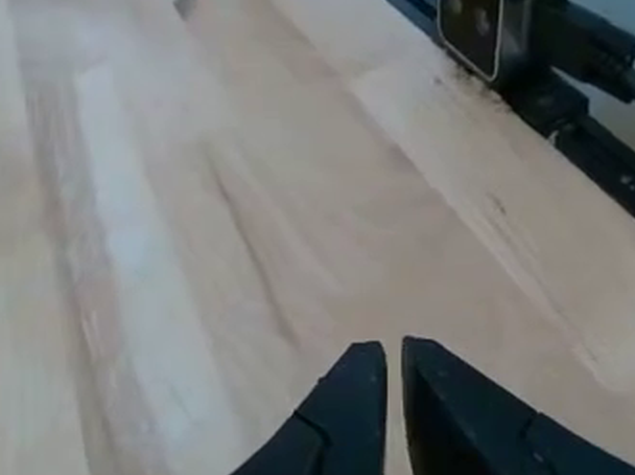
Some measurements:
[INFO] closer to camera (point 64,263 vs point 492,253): point 492,253
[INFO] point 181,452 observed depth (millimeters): 181
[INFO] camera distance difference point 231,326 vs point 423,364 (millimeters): 112
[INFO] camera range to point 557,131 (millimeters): 218
